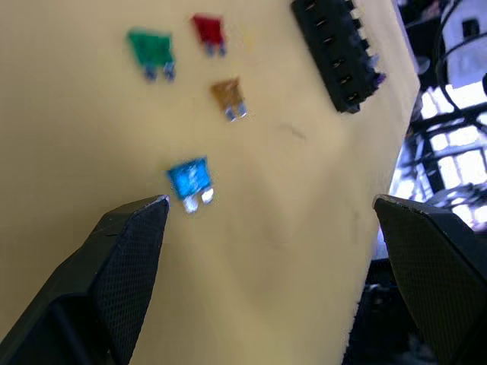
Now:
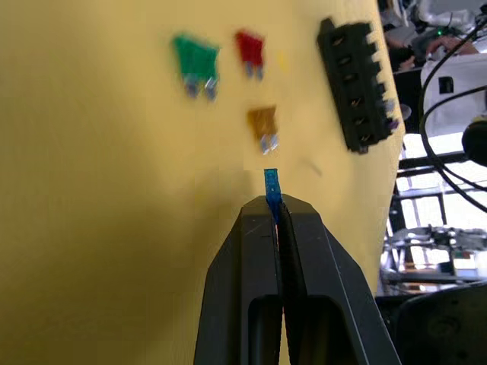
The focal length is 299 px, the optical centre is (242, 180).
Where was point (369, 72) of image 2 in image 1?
[346, 31]
